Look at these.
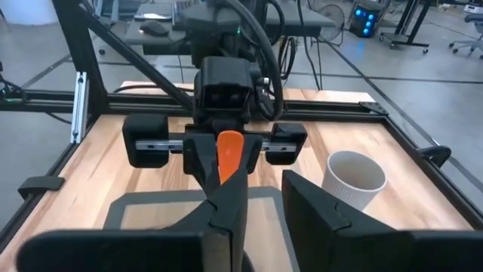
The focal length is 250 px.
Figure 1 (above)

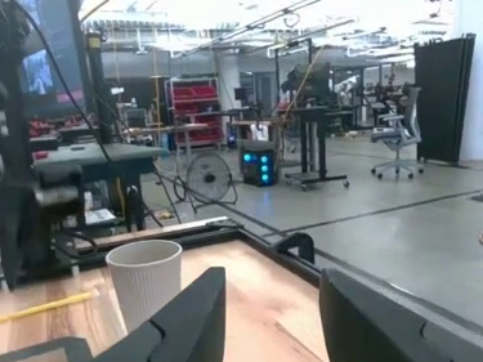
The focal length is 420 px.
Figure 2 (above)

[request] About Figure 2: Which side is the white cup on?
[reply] Left.
